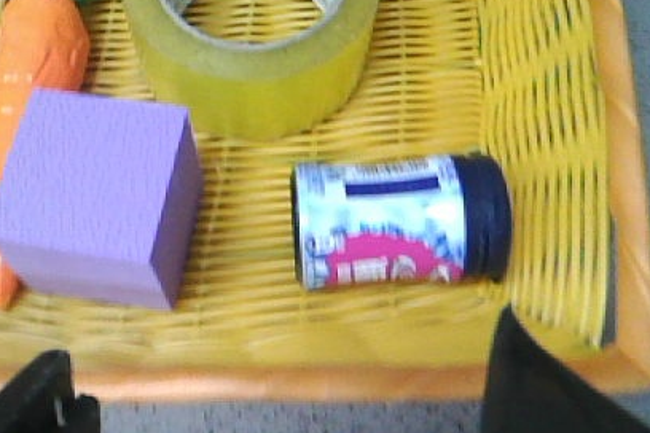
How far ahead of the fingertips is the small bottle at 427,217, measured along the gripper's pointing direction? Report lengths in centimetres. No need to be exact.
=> 16 cm
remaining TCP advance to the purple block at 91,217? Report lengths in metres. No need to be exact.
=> 0.15 m
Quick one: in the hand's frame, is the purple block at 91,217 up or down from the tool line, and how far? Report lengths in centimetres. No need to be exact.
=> down 3 cm
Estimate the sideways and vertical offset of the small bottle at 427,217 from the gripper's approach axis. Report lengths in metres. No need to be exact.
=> right 0.05 m; down 0.04 m
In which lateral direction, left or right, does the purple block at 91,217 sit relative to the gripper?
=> left
